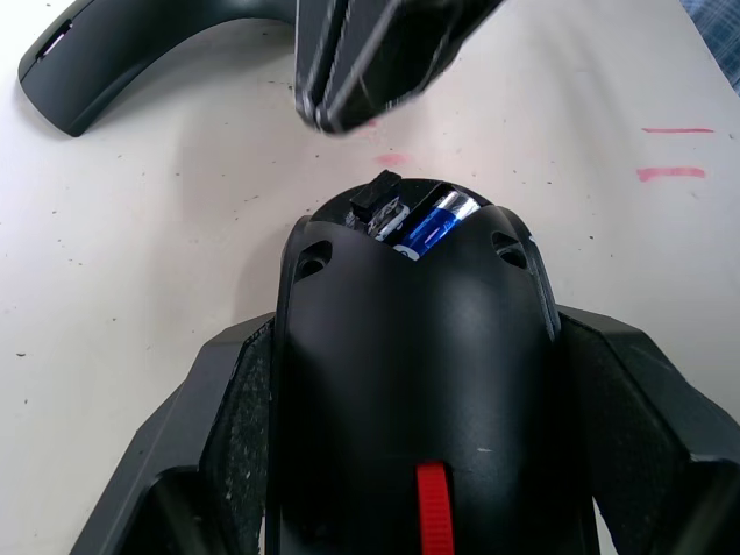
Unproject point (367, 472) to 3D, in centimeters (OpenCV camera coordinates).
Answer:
(0.0, 3.1, 7.3)

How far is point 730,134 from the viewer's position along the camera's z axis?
0.15 m

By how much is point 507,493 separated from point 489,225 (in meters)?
0.05

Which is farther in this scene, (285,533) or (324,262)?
(324,262)

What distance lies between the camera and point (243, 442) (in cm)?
6.7

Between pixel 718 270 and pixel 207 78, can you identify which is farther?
pixel 207 78

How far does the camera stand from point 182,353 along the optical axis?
0.363ft

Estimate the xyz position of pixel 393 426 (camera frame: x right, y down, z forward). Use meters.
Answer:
(0.004, 0.025, 0.076)

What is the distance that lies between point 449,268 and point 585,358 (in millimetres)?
30

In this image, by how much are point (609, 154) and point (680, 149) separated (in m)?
0.03

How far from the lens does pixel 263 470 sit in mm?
76

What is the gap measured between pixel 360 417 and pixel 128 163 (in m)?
0.12

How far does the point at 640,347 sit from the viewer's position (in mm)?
71

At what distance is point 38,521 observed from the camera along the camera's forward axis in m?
0.09

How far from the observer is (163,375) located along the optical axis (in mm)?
108

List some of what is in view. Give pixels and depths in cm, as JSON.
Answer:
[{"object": "battery", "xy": [429, 225], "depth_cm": 9.7}]

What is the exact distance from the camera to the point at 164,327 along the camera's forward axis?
11.5 cm

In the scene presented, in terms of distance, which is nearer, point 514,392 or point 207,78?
point 514,392
